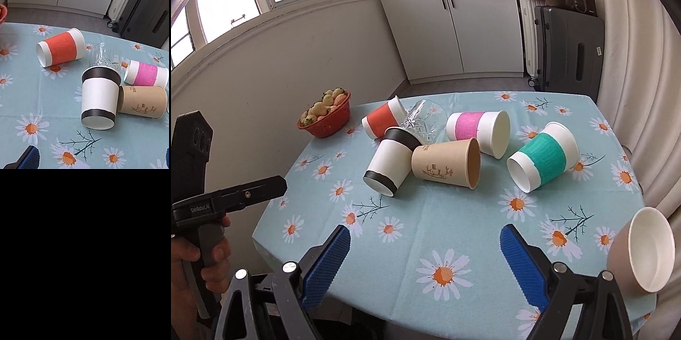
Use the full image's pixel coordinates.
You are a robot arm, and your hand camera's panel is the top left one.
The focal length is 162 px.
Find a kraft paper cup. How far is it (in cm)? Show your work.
Position in the image: (142, 101)
Endpoints: (141, 116), (144, 86)
Size in the image = sqrt((144 - 141)^2 + (116 - 86)^2) = 30 px
True size ≈ 5.8 cm
Depth = focal length * true size / size in the image = 162 * 5.8 / 30 = 31.3 cm
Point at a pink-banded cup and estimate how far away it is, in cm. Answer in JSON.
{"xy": [146, 73], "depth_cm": 34.6}
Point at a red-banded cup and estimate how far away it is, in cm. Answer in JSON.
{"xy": [61, 48], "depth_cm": 30.2}
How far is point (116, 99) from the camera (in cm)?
27.4
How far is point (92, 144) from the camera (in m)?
0.265
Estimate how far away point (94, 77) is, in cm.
27.1
